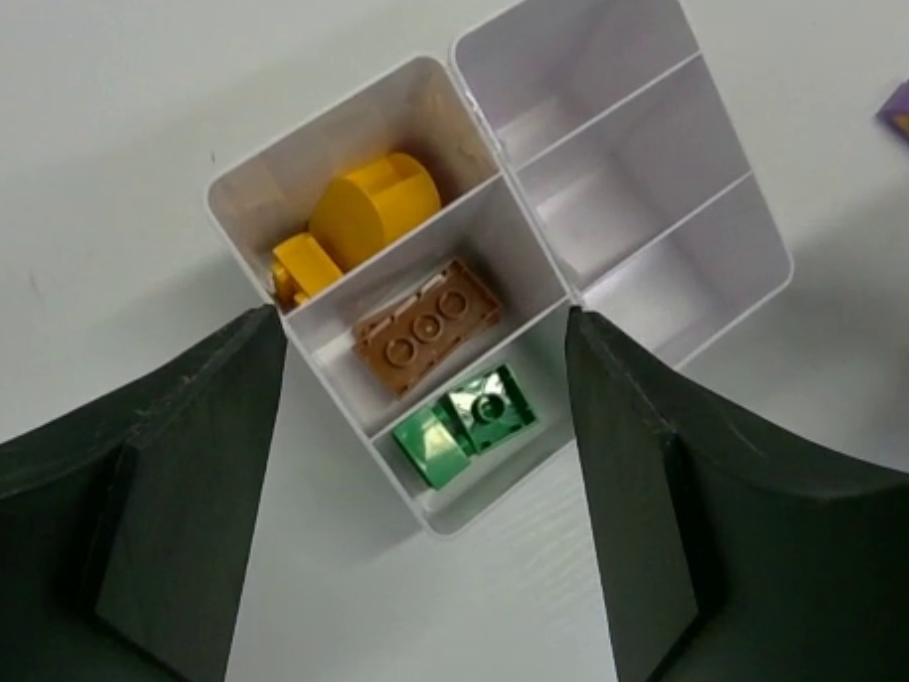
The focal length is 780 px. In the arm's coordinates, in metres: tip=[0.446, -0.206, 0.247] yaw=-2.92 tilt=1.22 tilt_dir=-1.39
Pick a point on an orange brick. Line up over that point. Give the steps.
Orange brick: pixel (430, 323)
Going straight down, the gripper lands at: (395, 427)
Offset right in the picture ≈ 0.016 m
Offset up in the picture ≈ 0.047 m
Picture right, in the arm's axes = (cos(yaw), sin(yaw)) = (cos(-2.92), sin(-2.92)) = (-0.976, -0.220)
Picture up, in the arm's axes = (-sin(yaw), cos(yaw)) = (0.220, -0.976)
Move = offset right × picture right + offset up × picture up = 0.016 × (-0.976, -0.220) + 0.047 × (0.220, -0.976) = (-0.005, -0.049) m
New position = tip + move = (0.446, -0.206) + (-0.005, -0.049) = (0.441, -0.255) m
Distance to move = √((-0.005)² + (-0.049)²) = 0.049 m
Lined up before the move (within 0.02 m)? 0.049 ≥ 0.02, so no
